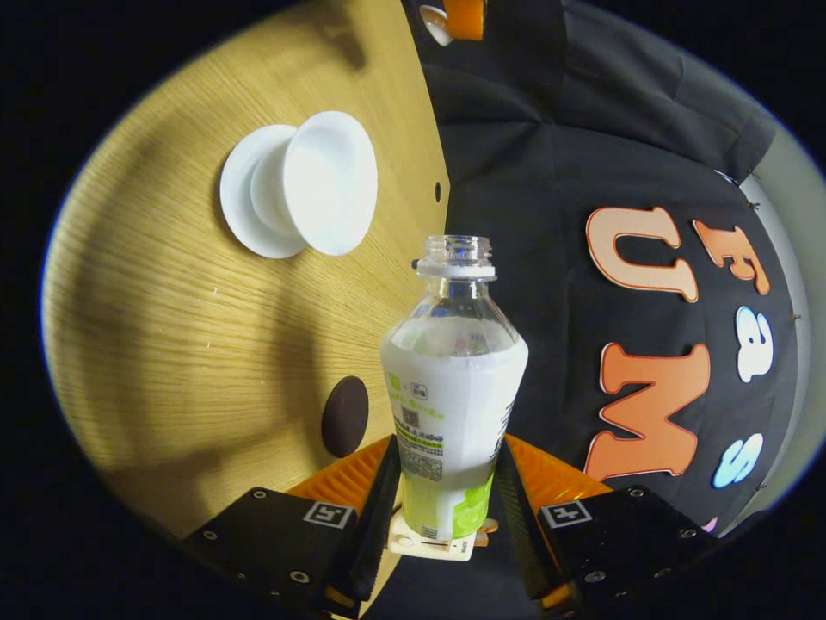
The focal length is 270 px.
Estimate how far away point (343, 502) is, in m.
0.068
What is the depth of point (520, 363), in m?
0.087
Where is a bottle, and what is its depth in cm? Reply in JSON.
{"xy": [456, 347], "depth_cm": 8.2}
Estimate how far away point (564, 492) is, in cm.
7.3
